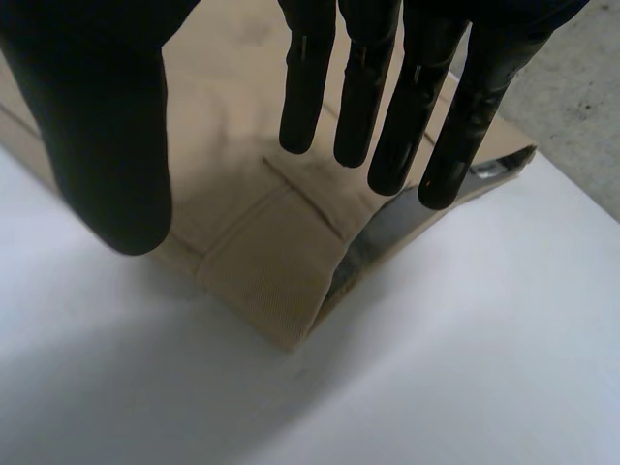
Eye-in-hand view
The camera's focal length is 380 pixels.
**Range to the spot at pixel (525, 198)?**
17.3 in

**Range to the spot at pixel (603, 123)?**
19.4 in

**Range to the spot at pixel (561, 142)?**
20.8 in

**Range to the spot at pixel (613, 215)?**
19.7 in

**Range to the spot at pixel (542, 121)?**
21.3 in

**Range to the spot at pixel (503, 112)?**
22.5 in

